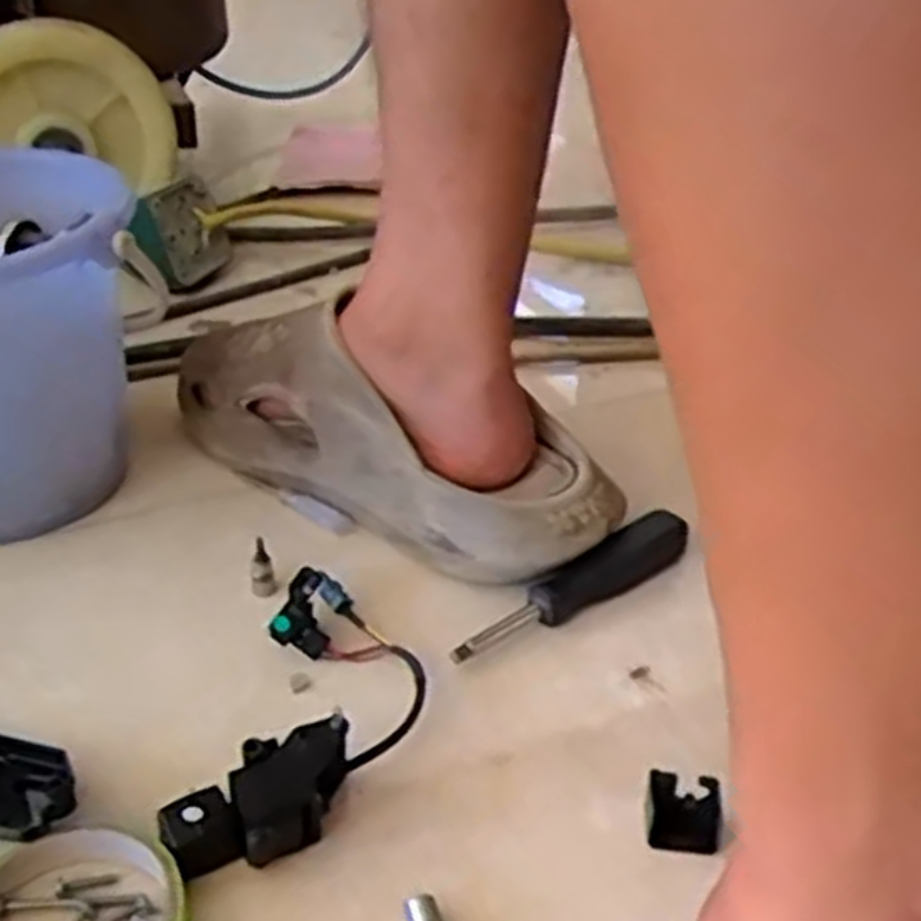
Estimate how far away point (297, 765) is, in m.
0.449
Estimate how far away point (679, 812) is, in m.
0.410
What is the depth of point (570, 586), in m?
0.523
